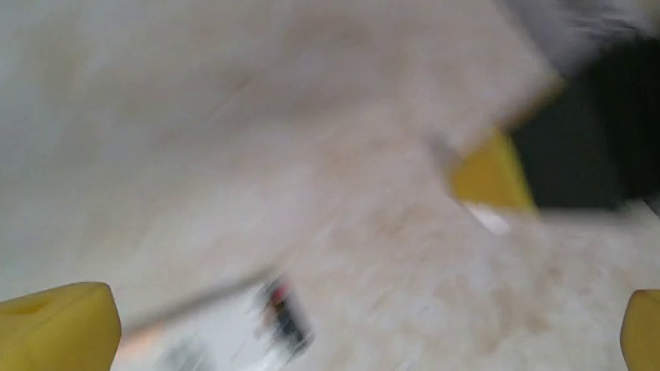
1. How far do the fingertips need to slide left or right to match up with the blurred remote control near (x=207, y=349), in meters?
Just about 0.090m to the left.
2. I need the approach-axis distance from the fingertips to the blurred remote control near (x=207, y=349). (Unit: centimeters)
12.9cm in the pointing direction.
